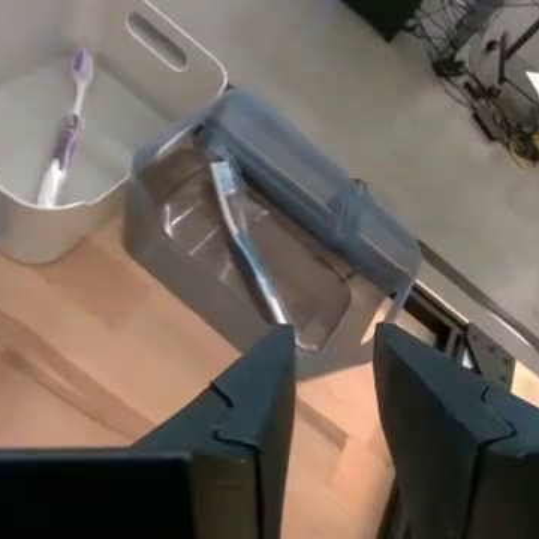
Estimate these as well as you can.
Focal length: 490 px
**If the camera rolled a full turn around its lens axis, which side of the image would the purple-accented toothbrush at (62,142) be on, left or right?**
Left

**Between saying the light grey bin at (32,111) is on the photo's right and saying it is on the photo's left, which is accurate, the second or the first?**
The second

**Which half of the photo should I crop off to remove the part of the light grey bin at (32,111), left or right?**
Left

